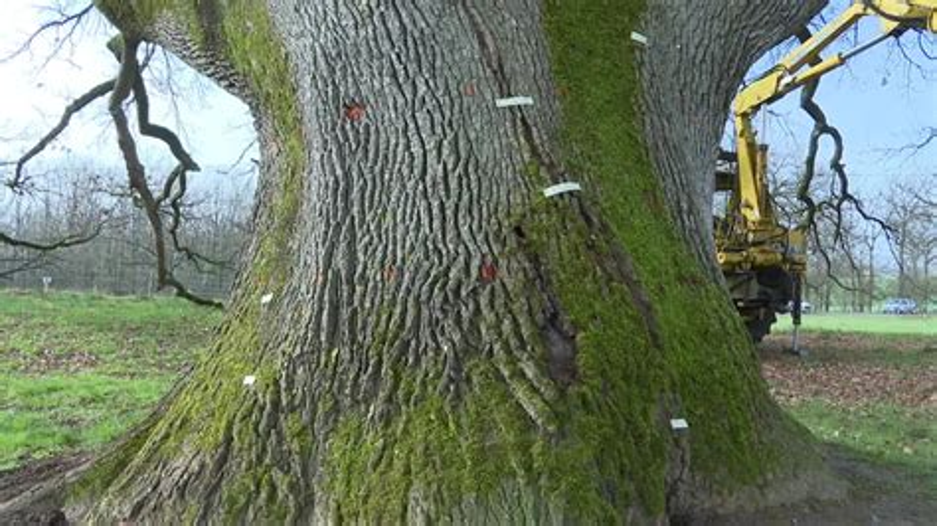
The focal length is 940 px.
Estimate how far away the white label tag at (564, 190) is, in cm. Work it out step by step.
Edges: (542, 193), (580, 184)
True size ≈ 16.0 cm
Size in pixels = √((580 - 542)² + (193 - 184)²) = 39 px
Distance = focal length × true size / size in pixels = 940 × 16.0 / 39 = 385.6 cm
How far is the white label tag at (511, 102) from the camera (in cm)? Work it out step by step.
Edges: (494, 103), (533, 100)
True size ≈ 16.2 cm
Size in pixels = √((533 - 494)² + (103 - 100)²) = 39 px
Distance = focal length × true size / size in pixels = 940 × 16.2 / 39 = 390.5 cm
